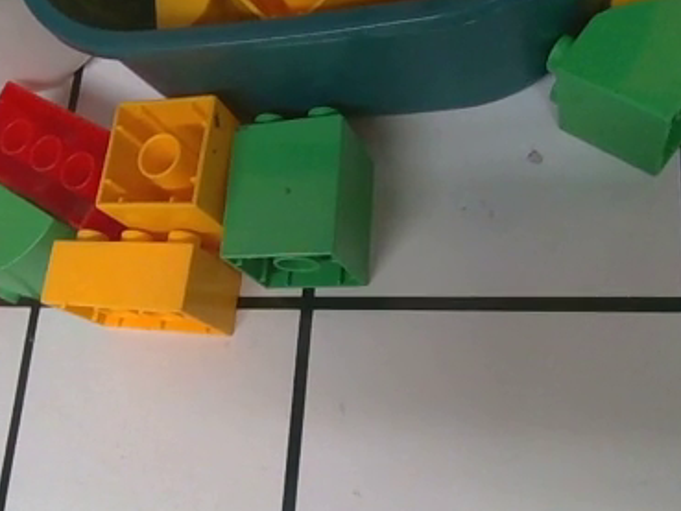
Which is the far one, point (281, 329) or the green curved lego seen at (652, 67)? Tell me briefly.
Point (281, 329), by depth.
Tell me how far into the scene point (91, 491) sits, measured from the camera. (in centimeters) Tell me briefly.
21.4cm or so.
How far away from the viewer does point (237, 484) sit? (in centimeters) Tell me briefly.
Roughly 20.2cm.
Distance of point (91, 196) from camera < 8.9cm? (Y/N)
N.
